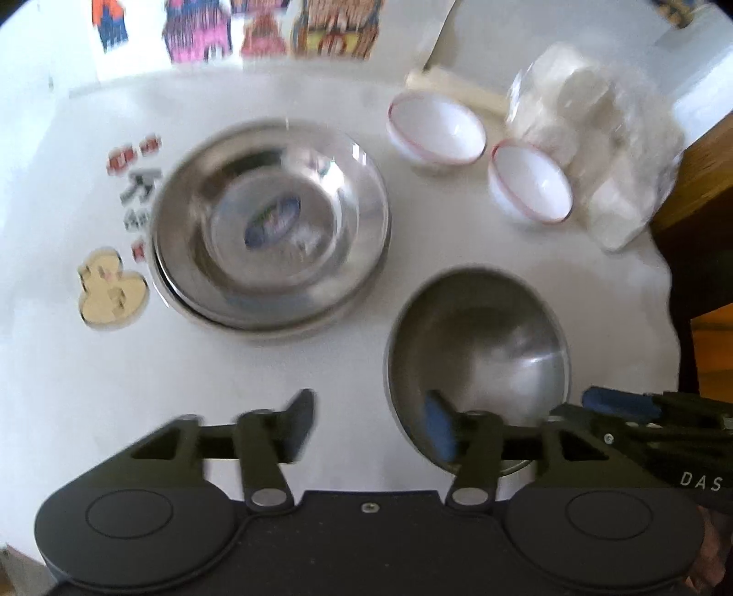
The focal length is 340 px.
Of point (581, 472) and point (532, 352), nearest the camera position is point (581, 472).
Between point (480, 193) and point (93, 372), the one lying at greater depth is point (480, 193).
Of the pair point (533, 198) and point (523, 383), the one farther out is point (533, 198).
